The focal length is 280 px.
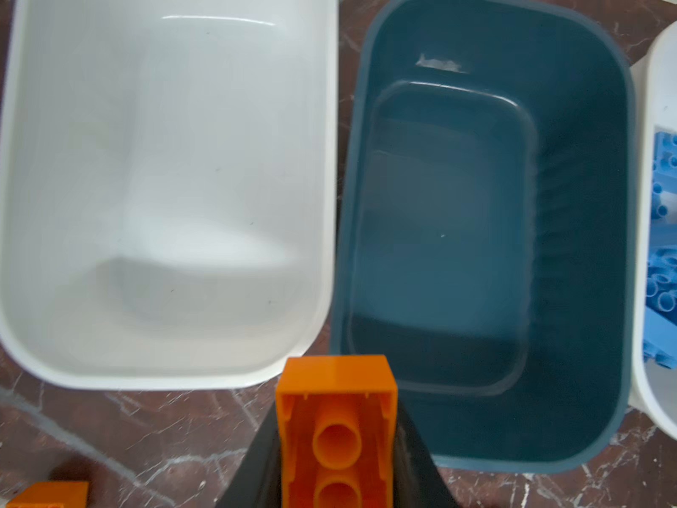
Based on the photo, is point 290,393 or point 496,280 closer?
point 290,393

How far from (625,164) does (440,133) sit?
0.364 feet

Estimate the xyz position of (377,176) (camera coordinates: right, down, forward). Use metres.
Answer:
(0.029, -0.055, 0.215)

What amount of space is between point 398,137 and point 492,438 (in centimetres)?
19.4

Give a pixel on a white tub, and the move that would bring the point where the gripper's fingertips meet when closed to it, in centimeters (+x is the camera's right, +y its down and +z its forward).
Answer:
(166, 378), offset (-8.1, 0.5, 4.1)

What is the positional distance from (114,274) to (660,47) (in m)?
0.372

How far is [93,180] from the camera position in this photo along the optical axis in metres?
0.185

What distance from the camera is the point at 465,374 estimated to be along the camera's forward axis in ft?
0.684

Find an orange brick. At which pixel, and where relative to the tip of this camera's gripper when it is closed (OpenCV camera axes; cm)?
[335, 396], offset (0.0, -1.6, -2.1)

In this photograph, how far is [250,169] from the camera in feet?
0.687

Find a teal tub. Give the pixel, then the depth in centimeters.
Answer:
(584,131), 19.0 centimeters

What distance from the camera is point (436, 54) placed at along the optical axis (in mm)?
199

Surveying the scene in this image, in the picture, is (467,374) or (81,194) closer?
(81,194)

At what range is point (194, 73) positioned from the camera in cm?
21.0

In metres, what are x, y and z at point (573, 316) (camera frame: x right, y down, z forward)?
(0.151, 0.038, 0.183)

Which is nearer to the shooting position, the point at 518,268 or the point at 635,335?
the point at 635,335

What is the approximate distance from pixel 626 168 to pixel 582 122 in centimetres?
4.5

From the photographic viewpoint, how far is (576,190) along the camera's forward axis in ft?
0.632

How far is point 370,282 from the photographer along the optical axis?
20.9 centimetres

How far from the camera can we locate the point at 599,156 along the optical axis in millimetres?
180
